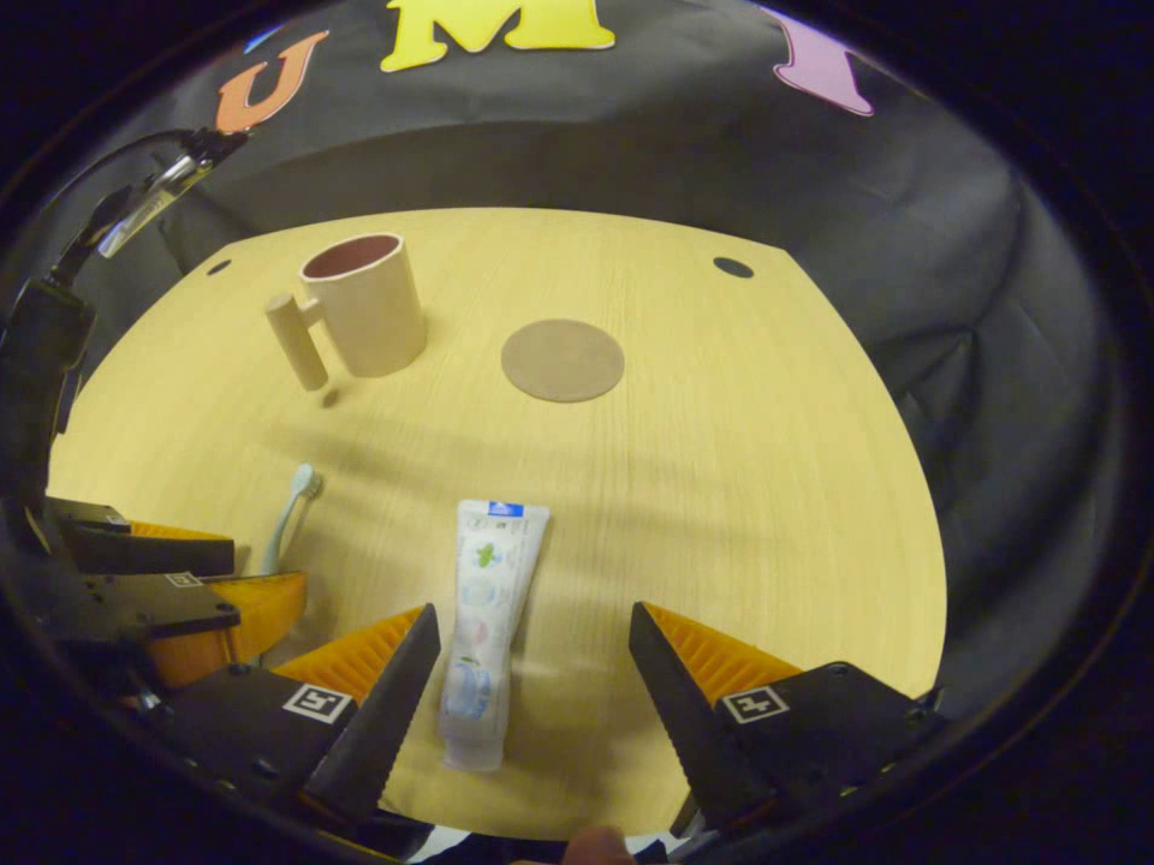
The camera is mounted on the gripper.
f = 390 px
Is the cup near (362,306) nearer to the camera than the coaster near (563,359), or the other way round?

cup

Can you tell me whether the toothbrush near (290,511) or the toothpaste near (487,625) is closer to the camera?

toothpaste

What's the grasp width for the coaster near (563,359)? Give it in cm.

9.5

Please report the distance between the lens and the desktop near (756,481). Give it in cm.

23.0

